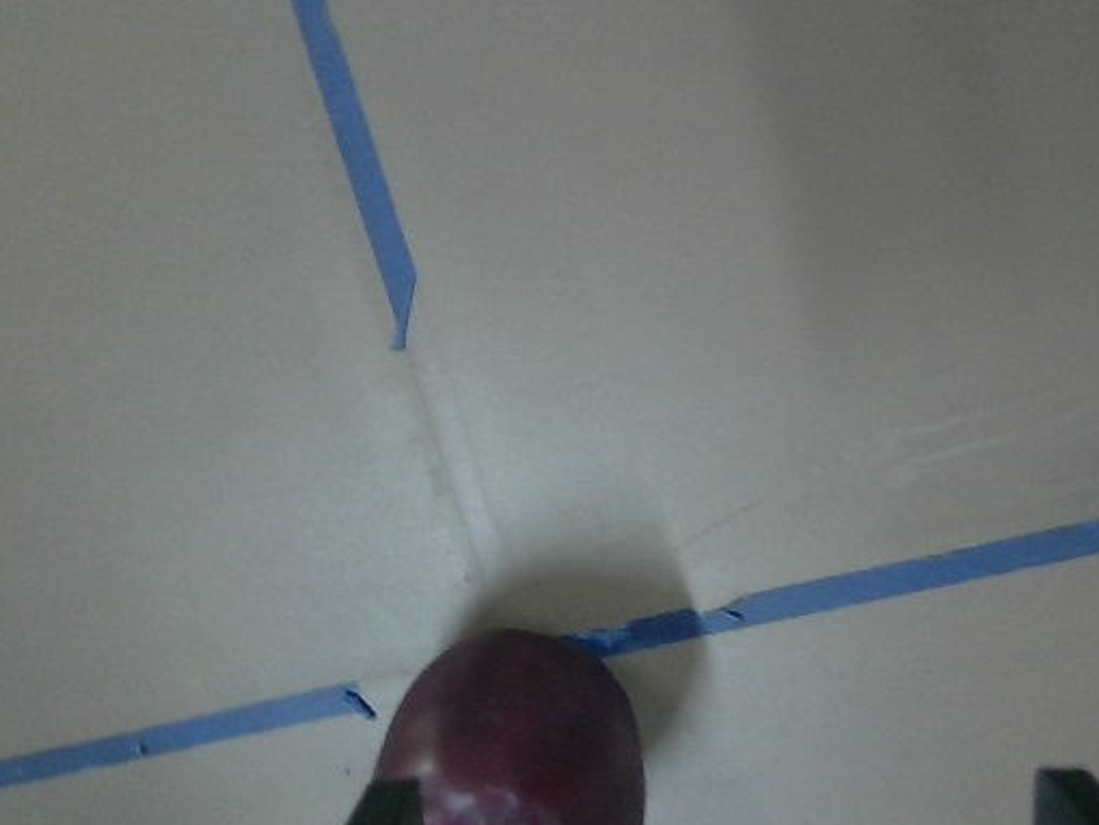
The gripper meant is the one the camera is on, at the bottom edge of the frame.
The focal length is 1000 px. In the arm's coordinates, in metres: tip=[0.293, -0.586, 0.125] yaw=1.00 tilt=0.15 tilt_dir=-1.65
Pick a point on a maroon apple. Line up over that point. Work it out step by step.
Maroon apple: at (517, 731)
Going straight down, the gripper lands at: (750, 554)
Error right in the picture ≈ -0.056 m
Error up in the picture ≈ -0.030 m
Picture right, in the arm's axes = (cos(yaw), sin(yaw)) = (cos(1.00), sin(1.00)) = (0.540, 0.841)
Picture up, in the arm's axes = (-sin(yaw), cos(yaw)) = (-0.841, 0.540)
Move = error right × picture right + error up × picture up = -0.056 × (0.540, 0.841) + (-0.030) × (-0.841, 0.540) = (-0.005, -0.063) m
Goal = tip + move = (0.293, -0.586) + (-0.005, -0.063) = (0.288, -0.649) m
Distance to move = √((-0.005)² + (-0.063)²) = 0.063 m
Lined up before the move (within 0.02 m)? 0.063 ≥ 0.02, so no
